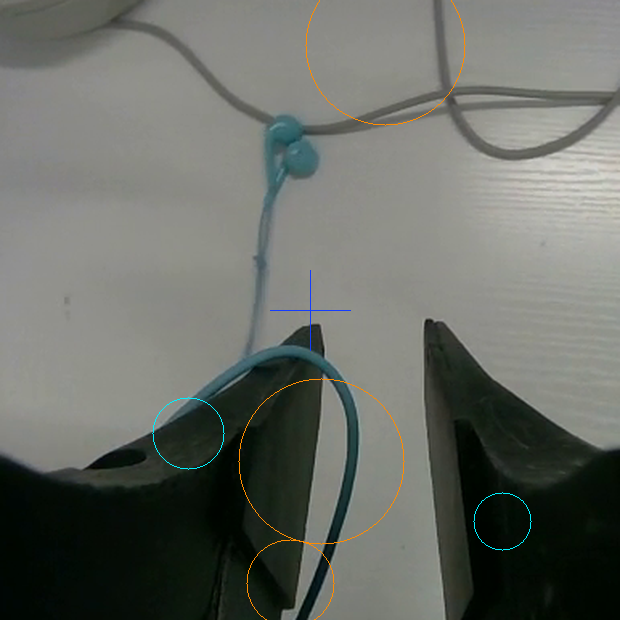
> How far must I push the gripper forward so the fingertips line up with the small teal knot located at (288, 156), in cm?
16.5
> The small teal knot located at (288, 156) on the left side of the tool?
Yes.
